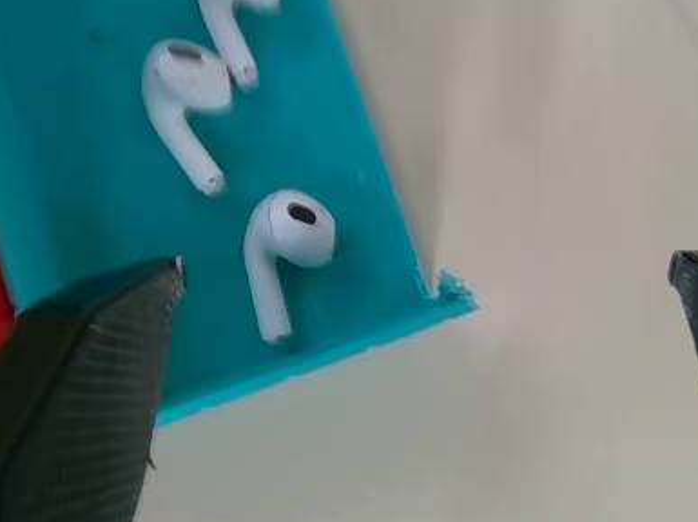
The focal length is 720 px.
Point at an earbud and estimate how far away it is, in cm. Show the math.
Position in the image: (184, 75)
Endpoints: (187, 42), (187, 174)
Size in pixels = 174 − 42 = 132 px
True size ≈ 3.0 cm
Distance from the camera = focal length × true size ÷ size in pixels = 720 × 3.0 ÷ 132 = 16.4 cm
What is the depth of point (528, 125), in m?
0.191
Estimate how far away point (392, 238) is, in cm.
16.4
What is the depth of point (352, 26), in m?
0.187
